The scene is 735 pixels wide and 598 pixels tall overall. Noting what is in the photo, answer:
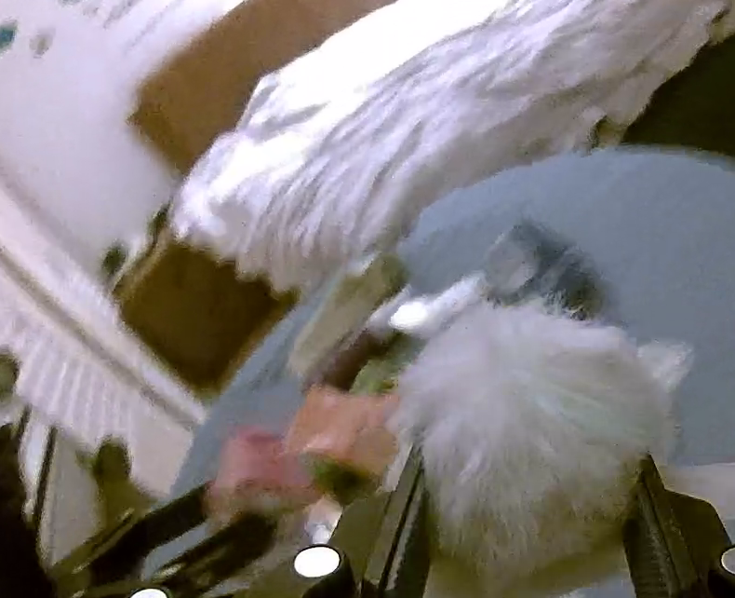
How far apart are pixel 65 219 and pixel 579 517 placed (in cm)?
263.7

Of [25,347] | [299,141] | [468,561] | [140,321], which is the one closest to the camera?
[468,561]

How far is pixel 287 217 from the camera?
137.5 cm

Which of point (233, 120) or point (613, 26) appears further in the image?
point (233, 120)

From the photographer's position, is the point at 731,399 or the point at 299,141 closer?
the point at 731,399

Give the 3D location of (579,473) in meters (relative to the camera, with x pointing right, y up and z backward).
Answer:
(0.036, -0.031, -0.092)

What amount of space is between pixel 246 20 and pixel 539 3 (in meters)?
1.511

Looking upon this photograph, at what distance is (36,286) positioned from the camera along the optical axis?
1.500 m

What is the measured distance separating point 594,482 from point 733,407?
0.484 ft

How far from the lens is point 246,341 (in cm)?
224.3

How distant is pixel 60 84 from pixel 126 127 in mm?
400

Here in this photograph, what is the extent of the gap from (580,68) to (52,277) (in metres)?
1.683

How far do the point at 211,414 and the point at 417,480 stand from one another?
0.478 m

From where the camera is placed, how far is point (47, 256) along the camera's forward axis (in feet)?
6.245

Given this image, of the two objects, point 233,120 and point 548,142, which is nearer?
point 548,142

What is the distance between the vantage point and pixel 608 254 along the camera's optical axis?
0.311 meters

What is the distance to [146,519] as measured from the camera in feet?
0.937

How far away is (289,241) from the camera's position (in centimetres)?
132.8

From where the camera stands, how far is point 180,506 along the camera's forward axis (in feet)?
0.974

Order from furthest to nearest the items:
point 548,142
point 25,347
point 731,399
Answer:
point 25,347 → point 548,142 → point 731,399

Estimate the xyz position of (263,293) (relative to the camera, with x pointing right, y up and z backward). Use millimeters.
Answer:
(-405, 21, -2216)

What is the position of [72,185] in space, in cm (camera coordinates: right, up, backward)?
(-133.4, 48.6, -227.9)

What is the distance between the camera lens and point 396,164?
85.3cm
